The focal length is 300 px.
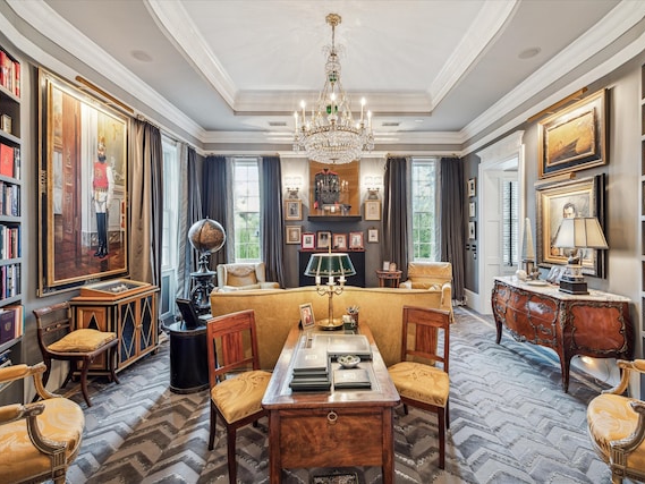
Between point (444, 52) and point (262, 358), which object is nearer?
point (262, 358)

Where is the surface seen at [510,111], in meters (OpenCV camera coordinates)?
(2.91, -2.01, 4.52)

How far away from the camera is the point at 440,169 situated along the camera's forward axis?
622 cm

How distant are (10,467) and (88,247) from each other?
2.44m

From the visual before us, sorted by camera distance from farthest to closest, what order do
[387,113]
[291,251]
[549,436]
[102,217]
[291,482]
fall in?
[291,251], [387,113], [102,217], [549,436], [291,482]

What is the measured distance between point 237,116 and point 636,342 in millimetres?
5959

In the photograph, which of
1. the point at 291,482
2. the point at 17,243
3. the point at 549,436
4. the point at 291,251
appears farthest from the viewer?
the point at 291,251

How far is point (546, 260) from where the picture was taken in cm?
379

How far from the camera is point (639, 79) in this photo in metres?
2.55

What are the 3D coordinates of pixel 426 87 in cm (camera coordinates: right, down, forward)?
(171, -251, 483)

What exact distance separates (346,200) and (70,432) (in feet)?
17.4

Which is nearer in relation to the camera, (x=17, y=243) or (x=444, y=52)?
(x=17, y=243)

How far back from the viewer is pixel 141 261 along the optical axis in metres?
4.13

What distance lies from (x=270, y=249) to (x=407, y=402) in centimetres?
454

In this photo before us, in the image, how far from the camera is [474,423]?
2.43 metres

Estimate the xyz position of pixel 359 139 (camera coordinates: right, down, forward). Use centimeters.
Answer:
(44, -117, 343)

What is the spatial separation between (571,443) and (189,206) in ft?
19.0

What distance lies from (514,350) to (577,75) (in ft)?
11.1

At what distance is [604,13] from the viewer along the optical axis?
8.87 feet

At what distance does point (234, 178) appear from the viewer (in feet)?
20.8

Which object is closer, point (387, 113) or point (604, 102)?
point (604, 102)

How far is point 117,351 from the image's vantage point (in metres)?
3.24

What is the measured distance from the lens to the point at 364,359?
196 centimetres
